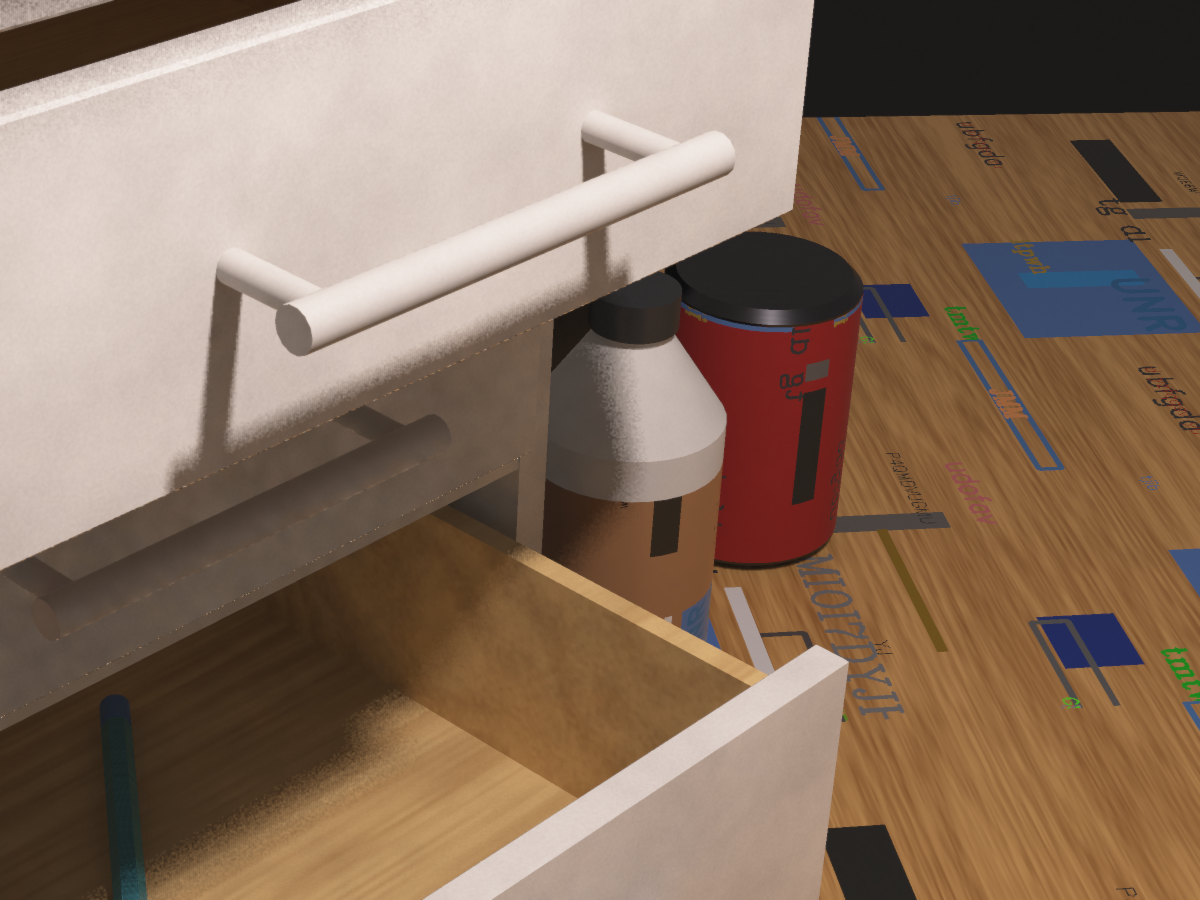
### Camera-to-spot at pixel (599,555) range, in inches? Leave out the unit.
33.0

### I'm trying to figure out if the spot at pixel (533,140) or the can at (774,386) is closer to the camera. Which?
spot at pixel (533,140)

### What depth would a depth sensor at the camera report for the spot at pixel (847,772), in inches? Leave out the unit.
33.8

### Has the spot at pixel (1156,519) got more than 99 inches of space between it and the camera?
no

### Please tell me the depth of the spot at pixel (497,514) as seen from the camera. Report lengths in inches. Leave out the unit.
32.1

